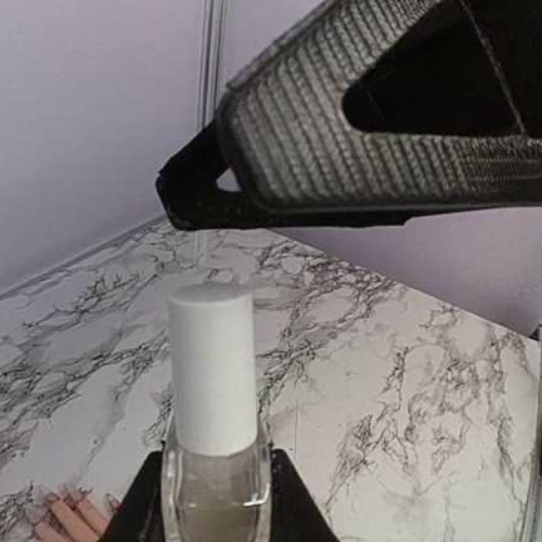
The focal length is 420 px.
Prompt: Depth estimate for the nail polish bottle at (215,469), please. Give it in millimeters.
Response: 73

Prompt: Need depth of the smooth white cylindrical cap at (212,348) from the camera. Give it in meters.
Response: 0.070

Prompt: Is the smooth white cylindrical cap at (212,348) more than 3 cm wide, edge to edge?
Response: Nope

